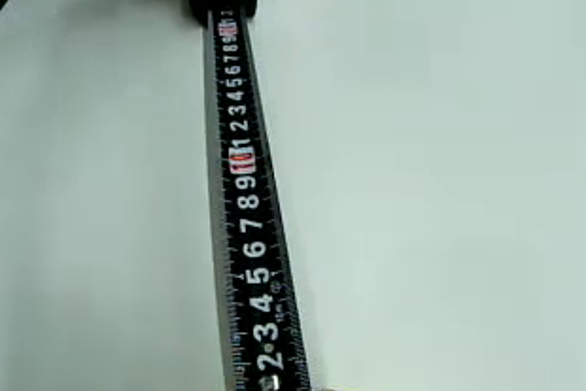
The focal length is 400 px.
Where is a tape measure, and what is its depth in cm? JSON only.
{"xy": [271, 388], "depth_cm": 11.6}
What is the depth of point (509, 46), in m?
0.23
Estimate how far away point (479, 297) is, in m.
0.14
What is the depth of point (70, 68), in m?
0.22
